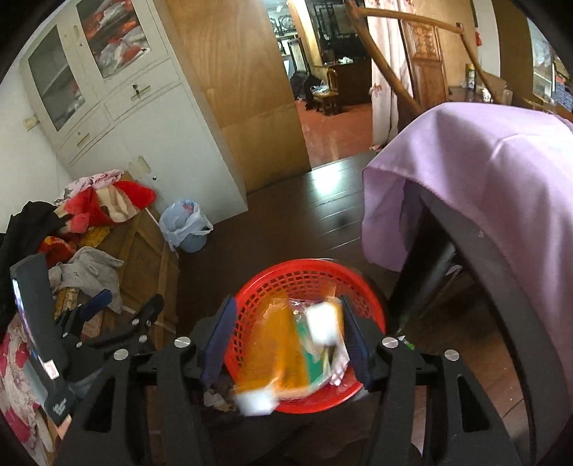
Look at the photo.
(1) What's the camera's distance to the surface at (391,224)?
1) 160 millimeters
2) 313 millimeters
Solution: 2
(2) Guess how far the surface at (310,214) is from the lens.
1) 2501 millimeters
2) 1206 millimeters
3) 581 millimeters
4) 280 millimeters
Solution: 2
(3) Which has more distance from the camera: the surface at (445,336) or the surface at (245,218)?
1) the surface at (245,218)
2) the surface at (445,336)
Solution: 1
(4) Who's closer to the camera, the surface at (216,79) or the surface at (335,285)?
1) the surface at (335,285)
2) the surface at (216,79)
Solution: 1
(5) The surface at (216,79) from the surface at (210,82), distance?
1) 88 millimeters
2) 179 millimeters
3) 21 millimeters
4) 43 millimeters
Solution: 4
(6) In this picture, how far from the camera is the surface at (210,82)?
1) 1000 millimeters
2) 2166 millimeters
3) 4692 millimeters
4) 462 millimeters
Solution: 1
